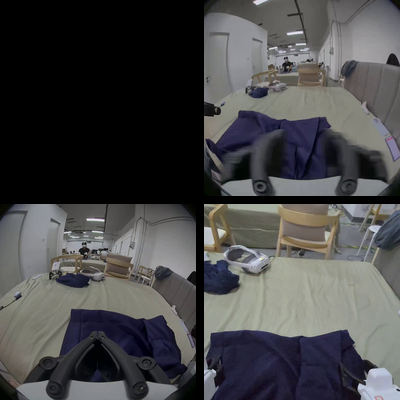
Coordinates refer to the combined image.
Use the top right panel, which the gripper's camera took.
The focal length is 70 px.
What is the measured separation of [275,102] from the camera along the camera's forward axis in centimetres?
58.6

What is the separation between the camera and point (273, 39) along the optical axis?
22.045ft

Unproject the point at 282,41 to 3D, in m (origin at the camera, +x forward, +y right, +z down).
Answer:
(6.809, -2.429, -6.752)

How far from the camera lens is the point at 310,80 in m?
1.377

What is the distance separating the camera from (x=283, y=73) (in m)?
2.894

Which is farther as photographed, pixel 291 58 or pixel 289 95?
pixel 291 58

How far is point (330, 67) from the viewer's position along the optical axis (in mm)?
3832

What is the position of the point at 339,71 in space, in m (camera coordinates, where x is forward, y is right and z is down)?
(3.101, 1.830, -1.316)

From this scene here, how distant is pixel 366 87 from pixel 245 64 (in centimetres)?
321.3

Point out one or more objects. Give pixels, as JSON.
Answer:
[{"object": "shirt", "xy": [287, 139]}]

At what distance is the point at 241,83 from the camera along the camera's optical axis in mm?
1911

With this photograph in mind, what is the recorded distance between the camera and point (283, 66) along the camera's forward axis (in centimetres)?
322.3

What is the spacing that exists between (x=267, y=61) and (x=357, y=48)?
13.971 feet

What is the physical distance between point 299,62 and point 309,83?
0.432 meters

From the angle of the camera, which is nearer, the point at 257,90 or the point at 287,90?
the point at 257,90

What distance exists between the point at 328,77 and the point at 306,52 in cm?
438.8

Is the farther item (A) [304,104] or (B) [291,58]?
(B) [291,58]

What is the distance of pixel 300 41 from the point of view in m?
6.626
